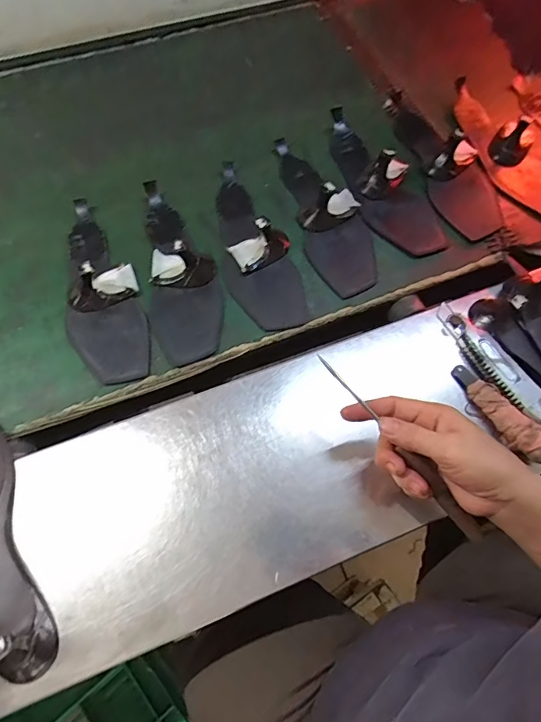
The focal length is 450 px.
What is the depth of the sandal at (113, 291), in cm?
50.7
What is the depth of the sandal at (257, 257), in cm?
53.6
